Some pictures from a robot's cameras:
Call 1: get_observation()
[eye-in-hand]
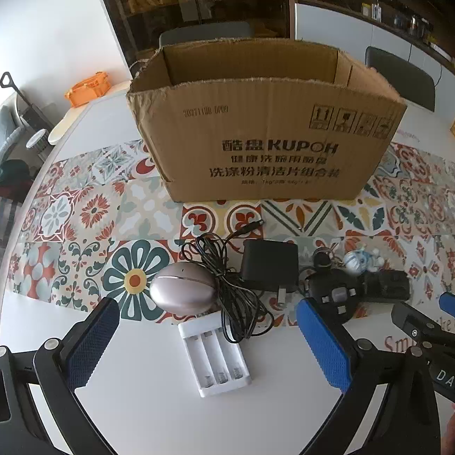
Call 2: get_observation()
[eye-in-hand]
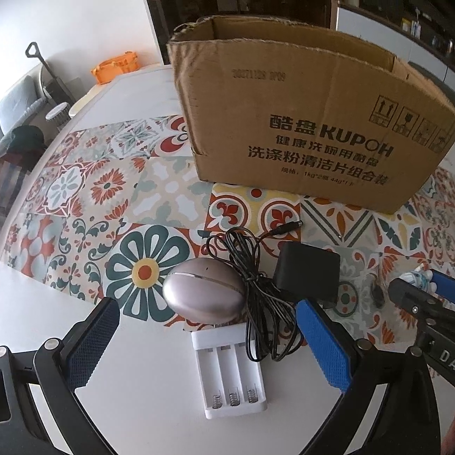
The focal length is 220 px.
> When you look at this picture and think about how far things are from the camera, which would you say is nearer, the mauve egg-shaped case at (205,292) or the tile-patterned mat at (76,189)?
The mauve egg-shaped case is in front.
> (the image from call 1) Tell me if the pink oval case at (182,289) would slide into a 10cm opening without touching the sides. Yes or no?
Yes
